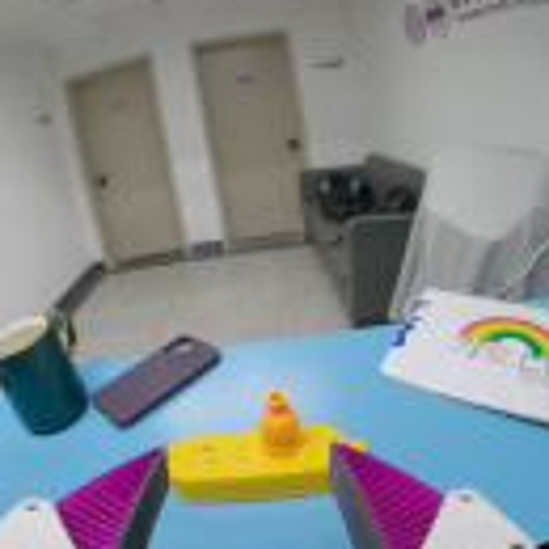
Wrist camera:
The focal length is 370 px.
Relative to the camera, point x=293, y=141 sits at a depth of 342.1cm.
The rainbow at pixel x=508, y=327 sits 42.2cm from the camera.
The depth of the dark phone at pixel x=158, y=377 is 41.4cm.
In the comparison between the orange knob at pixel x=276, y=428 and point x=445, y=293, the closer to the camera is the orange knob at pixel x=276, y=428.
